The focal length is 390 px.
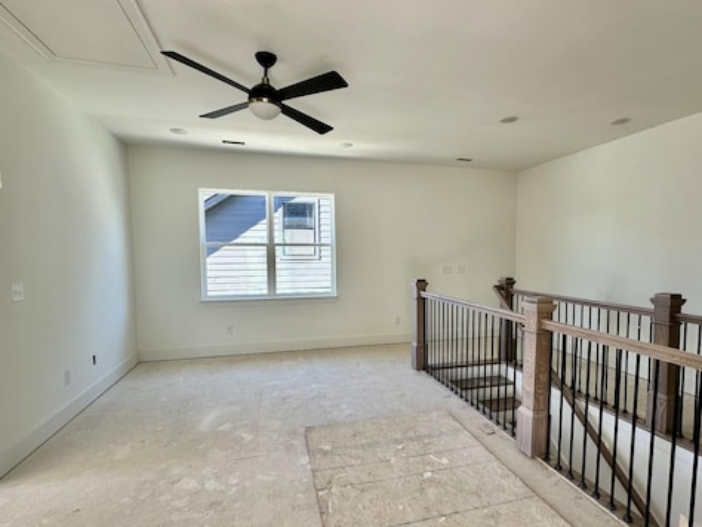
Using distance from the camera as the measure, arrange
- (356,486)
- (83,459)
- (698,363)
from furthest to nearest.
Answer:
1. (83,459)
2. (356,486)
3. (698,363)

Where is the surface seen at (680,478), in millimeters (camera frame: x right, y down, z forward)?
(2377, 1553, 2542)

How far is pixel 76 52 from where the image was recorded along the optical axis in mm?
2714

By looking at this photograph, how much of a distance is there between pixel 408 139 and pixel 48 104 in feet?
10.6

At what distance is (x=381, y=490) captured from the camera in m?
2.14

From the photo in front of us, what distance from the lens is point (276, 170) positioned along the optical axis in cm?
536

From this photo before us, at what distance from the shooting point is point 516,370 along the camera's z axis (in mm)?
3894

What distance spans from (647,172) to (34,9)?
5.10 m

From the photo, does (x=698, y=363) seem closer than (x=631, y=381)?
Yes

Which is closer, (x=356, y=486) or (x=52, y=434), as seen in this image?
(x=356, y=486)

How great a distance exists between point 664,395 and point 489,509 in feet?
5.82

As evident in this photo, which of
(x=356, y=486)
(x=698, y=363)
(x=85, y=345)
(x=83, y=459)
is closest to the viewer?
(x=698, y=363)

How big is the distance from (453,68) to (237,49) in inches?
57.1

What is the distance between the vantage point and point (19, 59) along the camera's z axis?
286 centimetres

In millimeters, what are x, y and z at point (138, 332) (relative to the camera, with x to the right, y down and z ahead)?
(-2642, 885, 5068)

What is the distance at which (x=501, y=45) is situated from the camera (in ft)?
8.02

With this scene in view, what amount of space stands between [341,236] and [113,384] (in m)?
3.17

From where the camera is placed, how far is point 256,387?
3964 mm

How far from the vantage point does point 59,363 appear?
3.25 m

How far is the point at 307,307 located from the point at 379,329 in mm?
1119

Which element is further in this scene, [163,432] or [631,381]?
[631,381]

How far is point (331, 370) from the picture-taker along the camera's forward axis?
4435 mm

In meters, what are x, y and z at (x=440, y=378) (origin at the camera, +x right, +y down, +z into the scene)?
(0.97, 1.23, 4.01)
